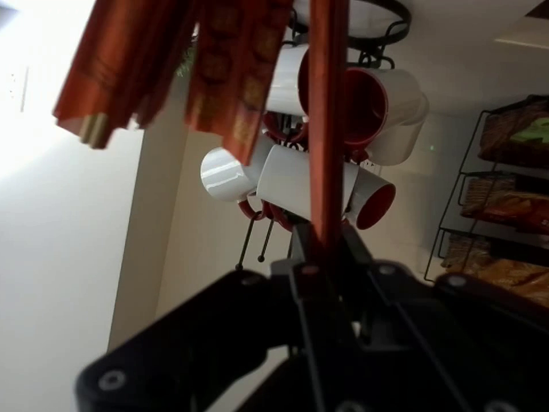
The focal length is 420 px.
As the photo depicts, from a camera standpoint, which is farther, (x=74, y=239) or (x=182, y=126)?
(x=182, y=126)

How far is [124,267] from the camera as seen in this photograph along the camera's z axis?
1024 millimetres

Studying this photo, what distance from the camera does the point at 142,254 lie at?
3.701ft

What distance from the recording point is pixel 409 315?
0.10 meters

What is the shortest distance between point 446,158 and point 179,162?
0.76 meters

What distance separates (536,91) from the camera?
829mm

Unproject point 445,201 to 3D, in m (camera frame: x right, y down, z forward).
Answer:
(0.464, -0.013, 1.178)

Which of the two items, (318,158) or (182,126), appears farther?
(182,126)

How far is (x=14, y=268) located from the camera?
1036 mm

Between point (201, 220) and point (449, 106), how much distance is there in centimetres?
76.4

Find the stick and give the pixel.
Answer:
(326, 125)

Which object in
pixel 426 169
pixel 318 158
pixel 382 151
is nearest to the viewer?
pixel 318 158

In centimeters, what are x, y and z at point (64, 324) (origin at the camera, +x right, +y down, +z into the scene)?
(-53.4, 30.2, 103.2)

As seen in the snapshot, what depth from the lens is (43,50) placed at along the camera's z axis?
0.98 m

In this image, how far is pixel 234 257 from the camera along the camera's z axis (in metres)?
1.31

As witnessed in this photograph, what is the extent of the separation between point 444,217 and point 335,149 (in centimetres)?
112.8

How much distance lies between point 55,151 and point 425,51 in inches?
33.18

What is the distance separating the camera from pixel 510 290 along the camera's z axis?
3.475ft
